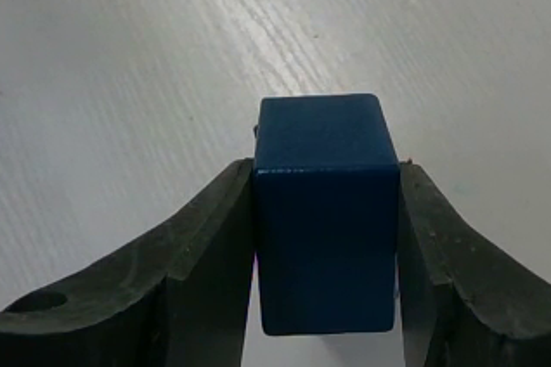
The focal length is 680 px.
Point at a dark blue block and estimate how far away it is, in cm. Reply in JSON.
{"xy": [324, 167], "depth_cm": 13.4}
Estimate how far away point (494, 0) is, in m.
0.28
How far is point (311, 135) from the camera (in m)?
0.15
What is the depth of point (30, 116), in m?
0.28
